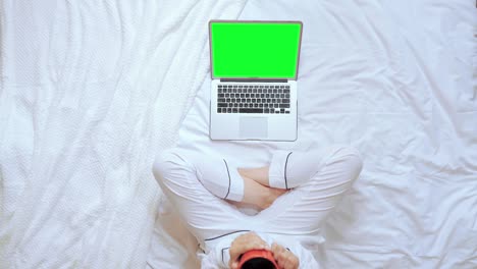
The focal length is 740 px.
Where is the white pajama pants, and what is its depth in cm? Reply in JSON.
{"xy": [284, 172], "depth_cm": 269.5}
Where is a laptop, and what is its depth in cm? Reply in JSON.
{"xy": [254, 79], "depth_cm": 285.4}
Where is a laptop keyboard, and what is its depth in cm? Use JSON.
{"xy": [253, 99], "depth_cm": 283.7}
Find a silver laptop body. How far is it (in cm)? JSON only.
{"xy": [254, 106], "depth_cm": 283.3}
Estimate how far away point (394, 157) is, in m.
2.841
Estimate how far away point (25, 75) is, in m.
2.844
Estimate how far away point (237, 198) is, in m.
2.709
